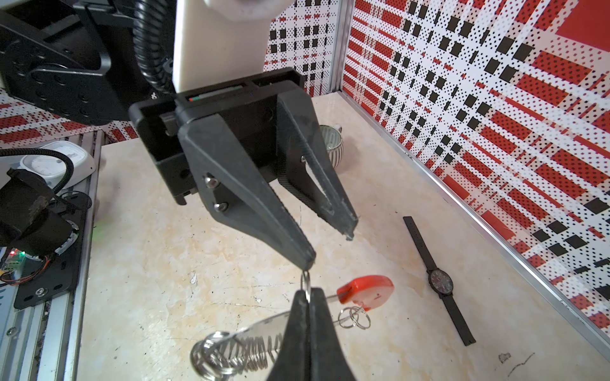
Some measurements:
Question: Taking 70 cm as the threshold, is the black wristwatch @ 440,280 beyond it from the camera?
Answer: no

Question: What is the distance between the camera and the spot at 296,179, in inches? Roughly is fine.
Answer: ~6 in

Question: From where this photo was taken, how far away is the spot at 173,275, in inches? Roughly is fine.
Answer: ~14 in

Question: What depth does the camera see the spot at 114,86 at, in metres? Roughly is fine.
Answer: ~0.14 m

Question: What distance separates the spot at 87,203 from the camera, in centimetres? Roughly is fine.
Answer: ~42 cm

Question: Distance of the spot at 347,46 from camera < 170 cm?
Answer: yes

